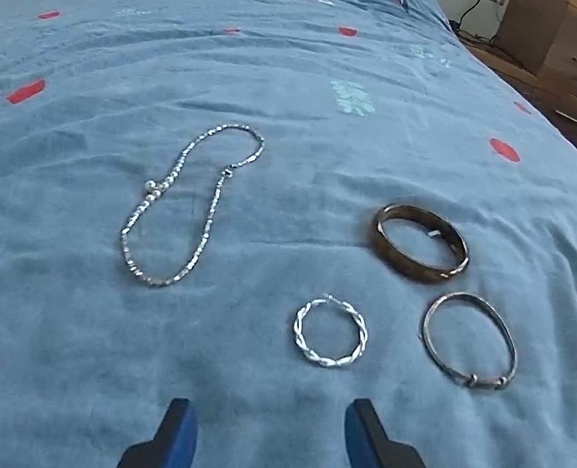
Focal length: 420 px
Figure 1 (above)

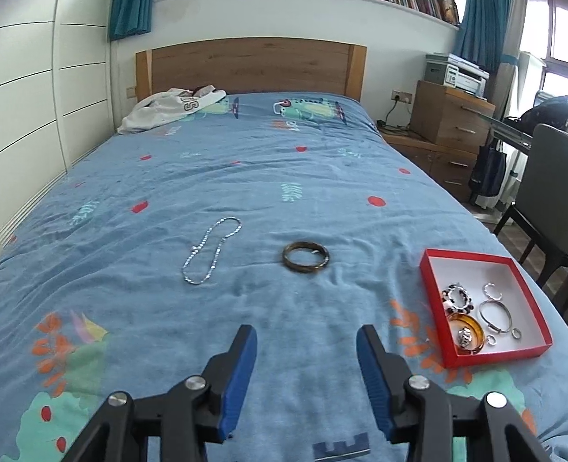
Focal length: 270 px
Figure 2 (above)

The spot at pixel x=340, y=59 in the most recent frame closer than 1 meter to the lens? No.
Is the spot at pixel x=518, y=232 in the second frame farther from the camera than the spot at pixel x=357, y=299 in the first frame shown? Yes.
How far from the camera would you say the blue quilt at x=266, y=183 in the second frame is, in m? 0.662 meters.
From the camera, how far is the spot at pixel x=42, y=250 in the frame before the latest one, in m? 0.213 meters.
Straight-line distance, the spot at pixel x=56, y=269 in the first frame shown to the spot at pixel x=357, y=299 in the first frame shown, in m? 0.172 meters.
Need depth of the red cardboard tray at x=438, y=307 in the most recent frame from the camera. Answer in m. 0.327 meters.
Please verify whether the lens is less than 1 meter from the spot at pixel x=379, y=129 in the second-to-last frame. Yes.
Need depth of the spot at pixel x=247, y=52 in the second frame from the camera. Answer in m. 1.499 meters.
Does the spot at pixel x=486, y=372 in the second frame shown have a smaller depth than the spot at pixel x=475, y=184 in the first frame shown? Yes.
